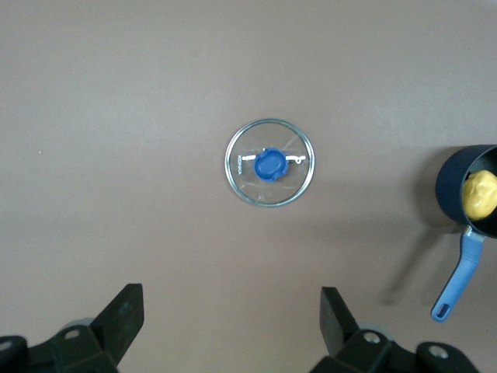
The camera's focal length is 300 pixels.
<question>distance from camera to the blue knob at x=269, y=162?</question>
<answer>about 54 centimeters</answer>
<question>Tell me if the blue knob at x=269, y=162 would slide into a 3 centimeters opening without touching the sides.</question>
<answer>nope</answer>
